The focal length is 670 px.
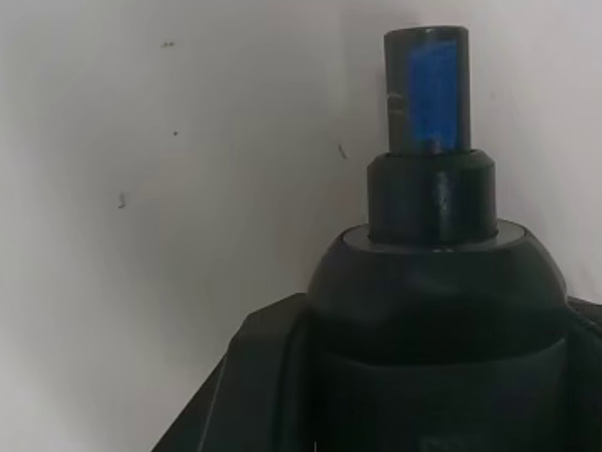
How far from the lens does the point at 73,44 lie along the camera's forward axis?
10.3 centimetres

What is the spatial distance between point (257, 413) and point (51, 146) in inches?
2.34

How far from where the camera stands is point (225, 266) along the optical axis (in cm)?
10.2

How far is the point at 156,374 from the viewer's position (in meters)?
0.11

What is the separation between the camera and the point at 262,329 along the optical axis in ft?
0.29

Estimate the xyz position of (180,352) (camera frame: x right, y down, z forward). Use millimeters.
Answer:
(-19, 20, 107)

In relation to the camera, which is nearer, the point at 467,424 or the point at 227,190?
the point at 467,424

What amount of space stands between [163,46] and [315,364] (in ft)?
0.17

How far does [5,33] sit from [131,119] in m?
0.02

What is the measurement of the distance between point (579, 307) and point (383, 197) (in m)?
0.03

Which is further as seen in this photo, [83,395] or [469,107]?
[83,395]

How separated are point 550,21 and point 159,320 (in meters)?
0.07

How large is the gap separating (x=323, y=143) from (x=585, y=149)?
37 mm

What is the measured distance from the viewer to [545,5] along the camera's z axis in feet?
0.30

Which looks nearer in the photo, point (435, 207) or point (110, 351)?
point (435, 207)

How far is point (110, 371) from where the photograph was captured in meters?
0.11

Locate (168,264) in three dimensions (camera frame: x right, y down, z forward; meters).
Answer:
(-0.020, 0.006, 0.106)

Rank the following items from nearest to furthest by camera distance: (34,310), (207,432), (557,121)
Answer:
1. (207,432)
2. (557,121)
3. (34,310)

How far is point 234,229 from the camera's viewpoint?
0.10 meters

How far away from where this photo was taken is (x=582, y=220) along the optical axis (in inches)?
3.56

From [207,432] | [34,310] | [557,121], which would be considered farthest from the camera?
[34,310]

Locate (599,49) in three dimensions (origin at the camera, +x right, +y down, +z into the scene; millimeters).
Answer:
(42, -25, 91)

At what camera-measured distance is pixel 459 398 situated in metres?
0.07
